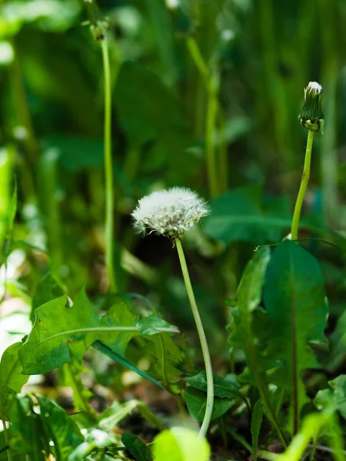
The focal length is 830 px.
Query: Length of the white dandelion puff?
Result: Estimated 4.0 centimeters.
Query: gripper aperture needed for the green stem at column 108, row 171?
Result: I'd say 0.4 centimeters.
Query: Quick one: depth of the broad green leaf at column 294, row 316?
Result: 43.1 centimeters, roughly.
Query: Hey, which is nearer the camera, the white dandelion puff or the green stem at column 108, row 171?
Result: The white dandelion puff, I think.
